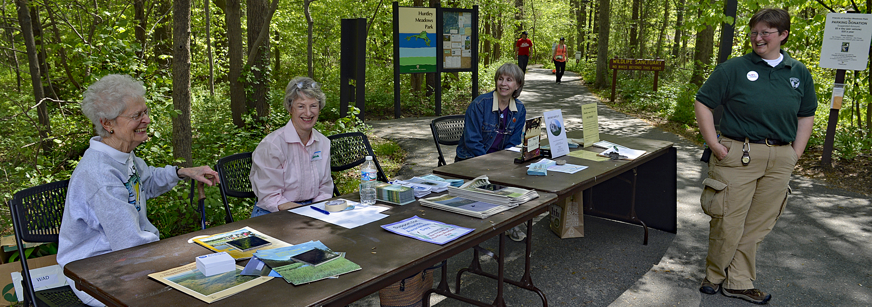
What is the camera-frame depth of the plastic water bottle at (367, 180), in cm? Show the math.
Opposite edges: (368, 155), (367, 204)
Actual size across the line of sight ≈ 27.0 cm
Size in the image = sqrt((368 - 367)^2 + (204 - 155)^2) = 49 px
Focal length ≈ 540 px
Depth = focal length * actual size / size in the image = 540 * 27.0 / 49 = 297.6 cm
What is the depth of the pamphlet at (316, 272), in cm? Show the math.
Opposite edges: (253, 253), (360, 268)
Actual size across the line of sight ≈ 39.0 cm
Size in the image = sqrt((360 - 253)^2 + (268 - 253)^2) = 108 px
Depth = focal length * actual size / size in the image = 540 * 39.0 / 108 = 195.0 cm
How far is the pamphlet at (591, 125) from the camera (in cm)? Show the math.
Opposite edges: (588, 103), (590, 145)
Actual size across the line of sight ≈ 36.6 cm
Size in the image = sqrt((590 - 588)^2 + (145 - 103)^2) = 42 px
Depth = focal length * actual size / size in the image = 540 * 36.6 / 42 = 470.6 cm
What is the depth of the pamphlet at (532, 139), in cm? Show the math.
Opposite edges: (532, 117), (530, 159)
Actual size across the line of sight ≈ 30.9 cm
Size in the image = sqrt((532 - 530)^2 + (159 - 117)^2) = 42 px
Depth = focal length * actual size / size in the image = 540 * 30.9 / 42 = 397.3 cm
